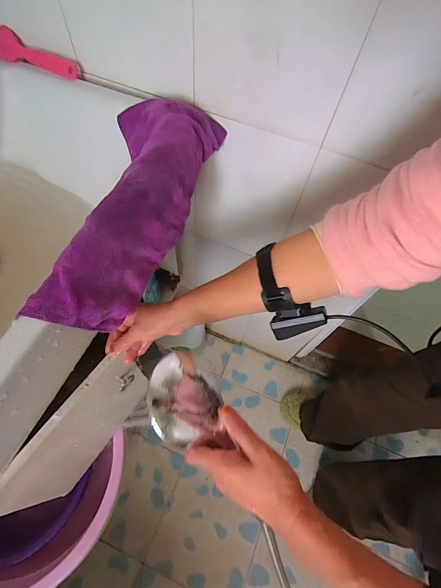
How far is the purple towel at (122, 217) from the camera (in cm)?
38.8
